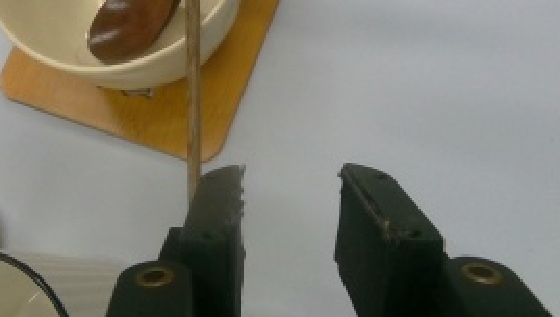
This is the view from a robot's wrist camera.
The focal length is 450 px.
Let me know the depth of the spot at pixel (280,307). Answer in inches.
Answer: 8.7 inches
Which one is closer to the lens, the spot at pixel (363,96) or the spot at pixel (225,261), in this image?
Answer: the spot at pixel (225,261)
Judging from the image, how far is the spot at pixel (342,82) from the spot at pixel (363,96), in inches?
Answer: 0.5 inches
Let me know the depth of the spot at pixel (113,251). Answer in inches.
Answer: 9.1 inches
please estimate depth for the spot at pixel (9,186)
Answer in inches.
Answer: 9.5 inches
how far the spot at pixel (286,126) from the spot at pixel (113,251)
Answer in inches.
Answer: 4.4 inches
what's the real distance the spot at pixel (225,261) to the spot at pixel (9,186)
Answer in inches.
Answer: 8.6 inches
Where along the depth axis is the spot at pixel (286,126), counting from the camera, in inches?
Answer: 9.5 inches
